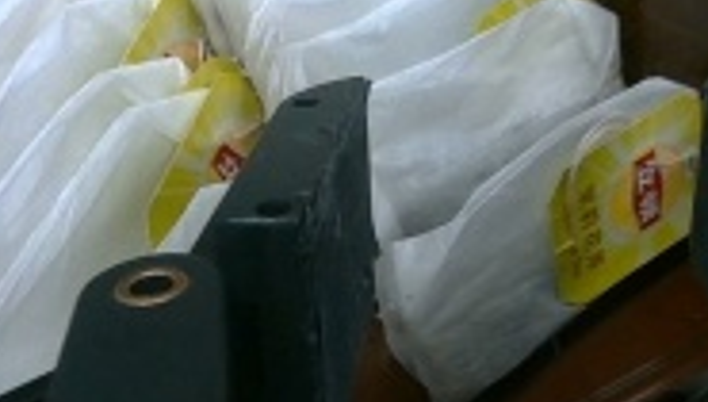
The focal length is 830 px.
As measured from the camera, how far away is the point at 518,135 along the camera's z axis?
0.129 m

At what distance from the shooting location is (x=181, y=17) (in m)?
0.133

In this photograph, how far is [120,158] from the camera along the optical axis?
0.119 m

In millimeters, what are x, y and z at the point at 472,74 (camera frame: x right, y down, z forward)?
(18, -19, 125)

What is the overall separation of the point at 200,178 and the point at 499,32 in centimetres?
4.9

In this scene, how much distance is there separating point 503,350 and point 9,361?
66 mm

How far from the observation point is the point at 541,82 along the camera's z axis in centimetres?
12.8

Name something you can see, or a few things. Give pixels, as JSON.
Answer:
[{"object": "wooden divider", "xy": [568, 377]}]

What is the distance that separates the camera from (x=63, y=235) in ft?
0.376

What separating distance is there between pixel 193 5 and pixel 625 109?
69 millimetres

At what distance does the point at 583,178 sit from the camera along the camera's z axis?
0.118 meters

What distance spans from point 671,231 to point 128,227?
8.4 cm

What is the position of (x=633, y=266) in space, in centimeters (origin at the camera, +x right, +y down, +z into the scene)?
(4.6, 1.1, 13.1)

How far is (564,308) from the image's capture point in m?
0.127

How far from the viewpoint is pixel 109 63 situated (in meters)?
0.124
